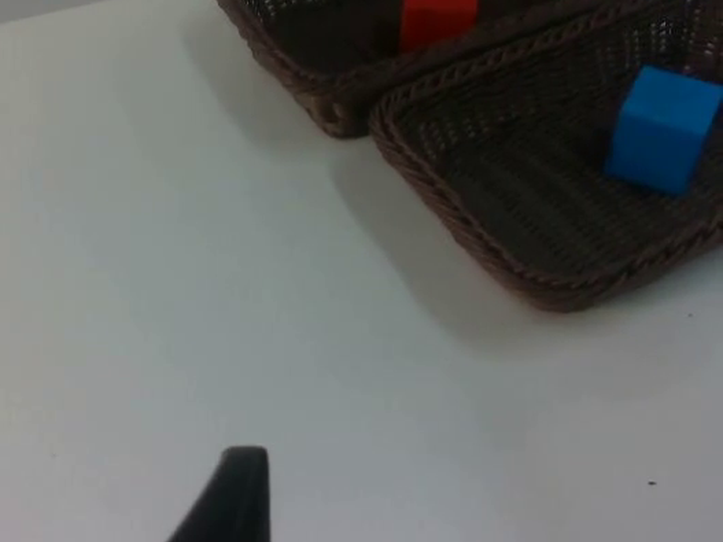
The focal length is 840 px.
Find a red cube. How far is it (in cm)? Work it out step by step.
Location: (439, 3)
Opposite edges: (402, 8), (478, 8)
Size in pixels = 478 − 402 = 76 px
True size ≈ 5.1 cm
Distance from the camera = focal length × true size / size in pixels = 840 × 5.1 / 76 = 56.4 cm
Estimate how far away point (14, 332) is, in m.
0.507
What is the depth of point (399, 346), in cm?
47.9
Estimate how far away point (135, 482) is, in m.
0.437
